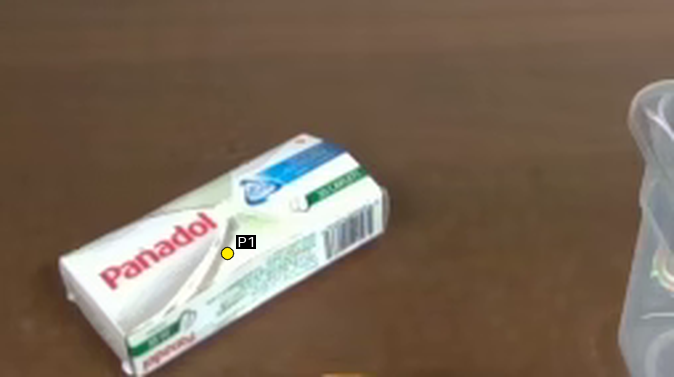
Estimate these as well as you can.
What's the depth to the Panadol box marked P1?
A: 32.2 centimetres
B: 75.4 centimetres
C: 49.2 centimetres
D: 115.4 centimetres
A

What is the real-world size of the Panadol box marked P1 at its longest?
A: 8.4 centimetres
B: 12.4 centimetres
B

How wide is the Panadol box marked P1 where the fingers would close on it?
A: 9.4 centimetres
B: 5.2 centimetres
B

